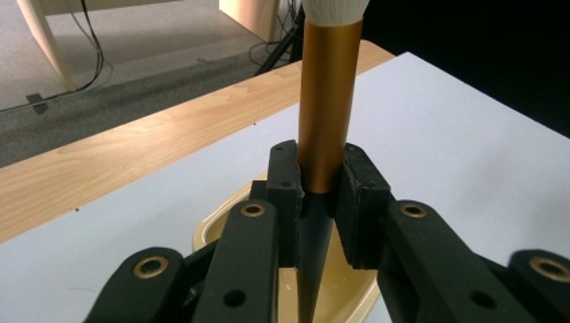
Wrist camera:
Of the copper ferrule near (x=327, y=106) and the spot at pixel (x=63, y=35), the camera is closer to the copper ferrule near (x=327, y=106).
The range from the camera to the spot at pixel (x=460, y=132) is 41.9 cm.
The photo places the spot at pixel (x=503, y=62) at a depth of 61.6 cm.
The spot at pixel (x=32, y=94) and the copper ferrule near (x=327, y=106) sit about 163.2 cm from each other.
